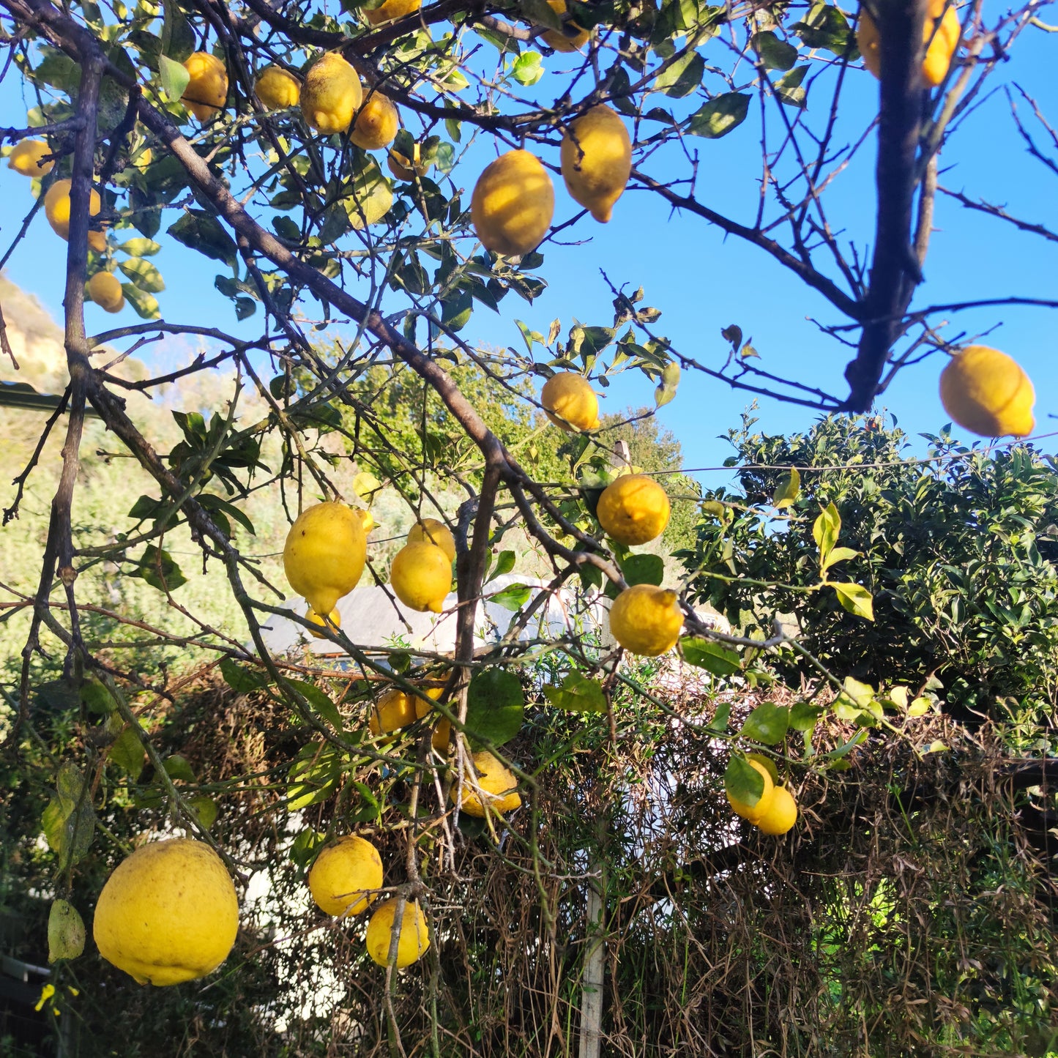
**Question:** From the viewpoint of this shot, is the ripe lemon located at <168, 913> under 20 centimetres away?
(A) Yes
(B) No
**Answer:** (B)

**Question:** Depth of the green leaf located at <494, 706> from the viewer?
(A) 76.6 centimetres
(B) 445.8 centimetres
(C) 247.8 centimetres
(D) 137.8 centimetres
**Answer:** (A)

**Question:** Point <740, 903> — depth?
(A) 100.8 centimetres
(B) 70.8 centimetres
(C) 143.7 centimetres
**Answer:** (A)

